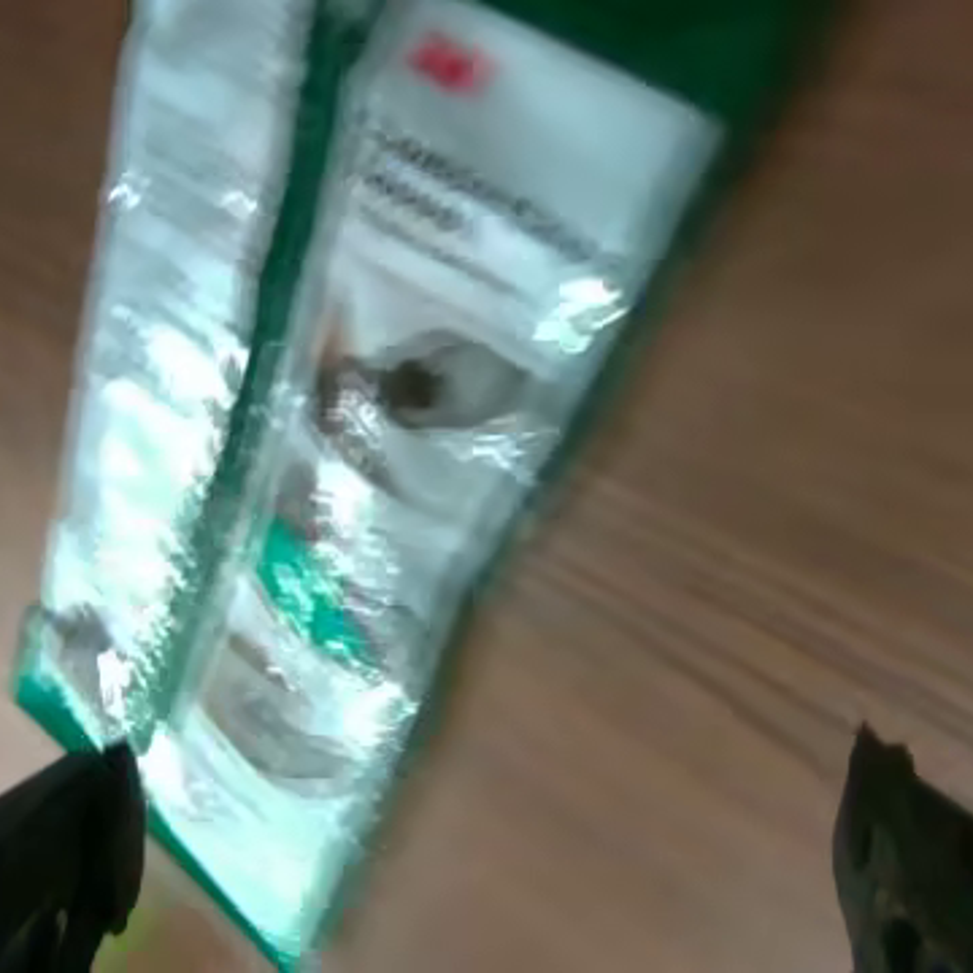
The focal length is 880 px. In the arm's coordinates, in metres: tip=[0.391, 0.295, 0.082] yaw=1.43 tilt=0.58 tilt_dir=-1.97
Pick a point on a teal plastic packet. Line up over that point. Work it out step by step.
Teal plastic packet: pixel (422, 174)
Spot straight below the gripper: (716, 556)
Gap right in the image ≈ -0.064 m
Gap up in the image ≈ 0.070 m
Image right, in the arm's axes = (cos(yaw), sin(yaw)) = (cos(1.43), sin(1.43)) = (0.140, 0.990)
Image up, in the arm's axes = (-sin(yaw), cos(yaw)) = (-0.990, 0.140)
Move = gap right · image right + gap up · image up = -0.064 · (0.140, 0.990) + 0.070 · (-0.990, 0.140) = (-0.078, -0.054) m
New position = tip + move = (0.391, 0.295) + (-0.078, -0.054) = (0.313, 0.241) m
Length of the move = √((-0.078)² + (-0.054)²) = 0.095 m
Lined up before the move (within 0.02 m)? 0.095 ≥ 0.02, so no
